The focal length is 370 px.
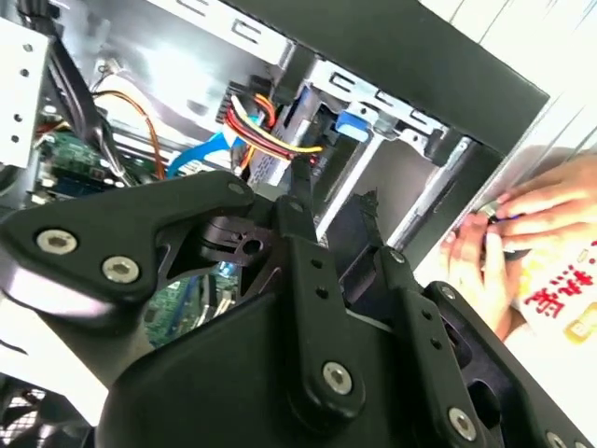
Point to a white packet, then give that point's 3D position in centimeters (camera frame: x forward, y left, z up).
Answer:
(566, 289), at (54.6, -40.3, -10.1)

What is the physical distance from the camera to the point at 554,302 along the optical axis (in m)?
0.555

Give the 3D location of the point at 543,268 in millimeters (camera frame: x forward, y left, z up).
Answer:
(574, -386, -72)

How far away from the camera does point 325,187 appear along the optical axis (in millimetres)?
214

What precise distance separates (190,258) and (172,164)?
115mm

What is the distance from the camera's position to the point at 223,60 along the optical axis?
1.000ft

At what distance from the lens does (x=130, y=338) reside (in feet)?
0.225

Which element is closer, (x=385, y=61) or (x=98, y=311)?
(x=98, y=311)

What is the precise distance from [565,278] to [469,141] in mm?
491

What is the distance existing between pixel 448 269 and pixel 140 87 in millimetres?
399

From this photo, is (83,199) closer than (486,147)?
Yes

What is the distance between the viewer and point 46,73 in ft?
0.495

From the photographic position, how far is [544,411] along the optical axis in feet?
0.271

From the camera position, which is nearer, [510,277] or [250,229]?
[250,229]

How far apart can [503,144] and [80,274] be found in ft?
0.672

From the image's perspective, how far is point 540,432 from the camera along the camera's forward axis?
76 mm

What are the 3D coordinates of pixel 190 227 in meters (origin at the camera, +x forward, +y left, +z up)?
(0.094, 0.027, -0.001)

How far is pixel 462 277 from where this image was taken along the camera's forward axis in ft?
1.479
